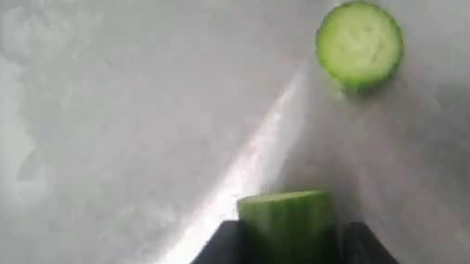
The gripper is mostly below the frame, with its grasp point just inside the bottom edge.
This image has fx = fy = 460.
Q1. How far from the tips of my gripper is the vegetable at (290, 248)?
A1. 0.5 in

